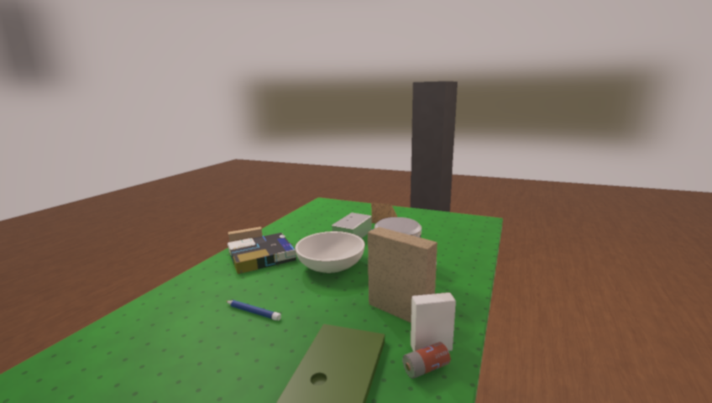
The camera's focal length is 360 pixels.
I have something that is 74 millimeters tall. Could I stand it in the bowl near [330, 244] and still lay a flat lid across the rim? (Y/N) N
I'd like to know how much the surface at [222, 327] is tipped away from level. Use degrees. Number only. 0
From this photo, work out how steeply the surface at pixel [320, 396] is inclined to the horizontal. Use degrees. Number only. 0
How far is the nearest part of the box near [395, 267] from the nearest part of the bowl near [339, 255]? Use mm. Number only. 73
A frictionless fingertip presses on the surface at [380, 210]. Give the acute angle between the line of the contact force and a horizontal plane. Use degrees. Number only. 0
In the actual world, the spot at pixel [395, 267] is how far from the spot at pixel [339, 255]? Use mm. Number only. 222
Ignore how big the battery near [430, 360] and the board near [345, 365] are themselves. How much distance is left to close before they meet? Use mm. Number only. 30
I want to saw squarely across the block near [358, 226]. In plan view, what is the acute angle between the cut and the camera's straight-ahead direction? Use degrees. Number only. 62
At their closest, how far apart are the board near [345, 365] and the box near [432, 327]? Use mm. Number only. 34
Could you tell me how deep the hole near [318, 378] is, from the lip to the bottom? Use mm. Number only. 6
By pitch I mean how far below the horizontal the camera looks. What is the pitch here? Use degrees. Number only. 18
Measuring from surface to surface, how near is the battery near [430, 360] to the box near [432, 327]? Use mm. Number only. 4
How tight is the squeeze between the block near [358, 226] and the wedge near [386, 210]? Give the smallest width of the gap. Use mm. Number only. 43
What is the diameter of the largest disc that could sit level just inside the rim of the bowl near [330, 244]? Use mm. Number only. 121
